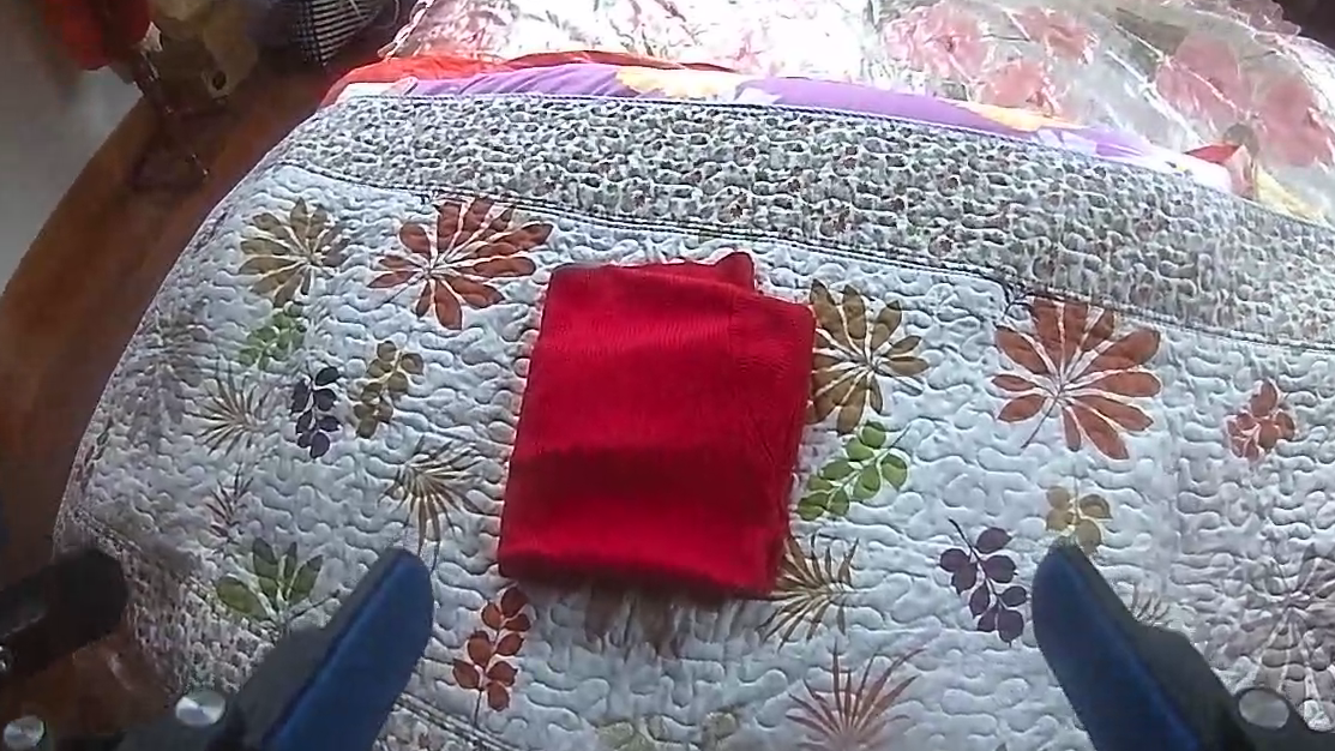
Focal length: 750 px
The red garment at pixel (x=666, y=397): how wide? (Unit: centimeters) 23.0 centimeters.
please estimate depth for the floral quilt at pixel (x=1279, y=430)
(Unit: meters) 0.527 meters.
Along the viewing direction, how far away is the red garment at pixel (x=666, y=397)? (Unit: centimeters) 59.4 centimeters.
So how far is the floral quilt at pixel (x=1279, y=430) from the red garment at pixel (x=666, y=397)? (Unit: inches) 21.3 inches.
